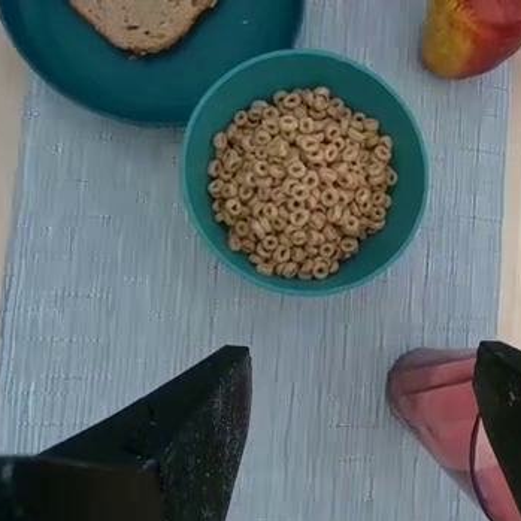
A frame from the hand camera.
Question: How far forward, along the gripper's axis, is the teal bowl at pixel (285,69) from the tips of the jaws?
Answer: 23.5 cm

Question: Tell me how far the end effector's fingertips are from the teal plate at pixel (145,90).
Answer: 29.8 cm

Question: For the gripper to line up with the teal bowl, what vertical move in the gripper's own frame is needed?
Answer: up 6.8 cm

Question: What's the horizontal offset of the teal bowl from the tool tip in this view?
Answer: left 3.3 cm

